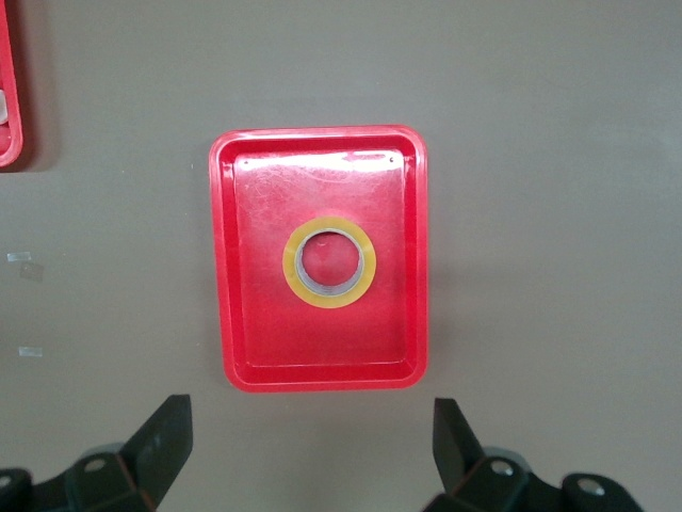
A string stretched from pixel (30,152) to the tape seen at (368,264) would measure 18.0 inches.
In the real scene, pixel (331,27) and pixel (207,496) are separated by 25.9 inches, point to point.
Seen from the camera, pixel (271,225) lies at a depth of 21.1 inches.
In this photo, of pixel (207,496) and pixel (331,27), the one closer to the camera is pixel (331,27).
